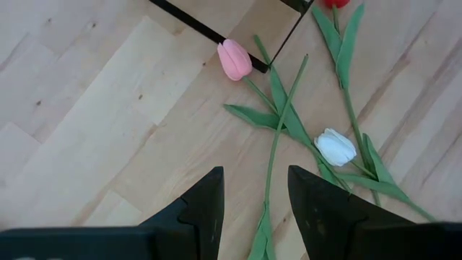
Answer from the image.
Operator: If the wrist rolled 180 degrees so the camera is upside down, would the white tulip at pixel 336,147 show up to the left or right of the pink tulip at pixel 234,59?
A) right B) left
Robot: B) left
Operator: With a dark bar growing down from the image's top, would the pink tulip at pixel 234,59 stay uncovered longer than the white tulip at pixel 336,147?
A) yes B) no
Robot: B) no
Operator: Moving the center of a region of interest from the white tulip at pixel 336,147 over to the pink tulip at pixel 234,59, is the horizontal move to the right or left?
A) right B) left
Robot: B) left
